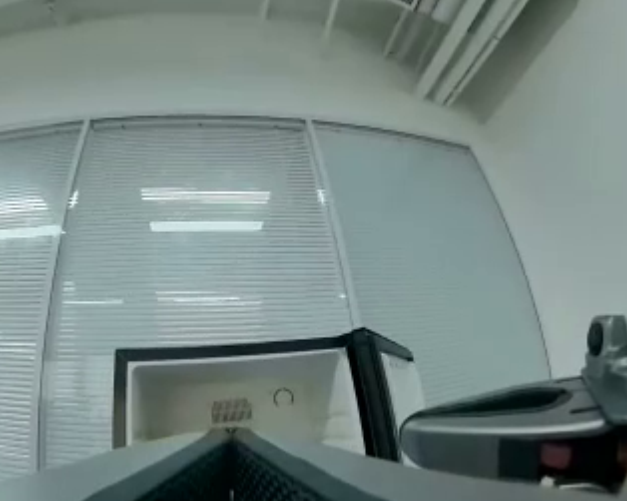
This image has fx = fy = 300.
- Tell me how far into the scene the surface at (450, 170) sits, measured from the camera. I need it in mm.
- 1669 mm.
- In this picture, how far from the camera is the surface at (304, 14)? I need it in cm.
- 189.9 cm.
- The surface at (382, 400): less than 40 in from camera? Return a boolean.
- True
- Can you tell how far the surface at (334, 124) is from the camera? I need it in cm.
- 151.5 cm.
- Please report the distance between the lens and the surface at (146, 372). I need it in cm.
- 41.0 cm.
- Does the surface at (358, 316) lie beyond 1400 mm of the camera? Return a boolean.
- False
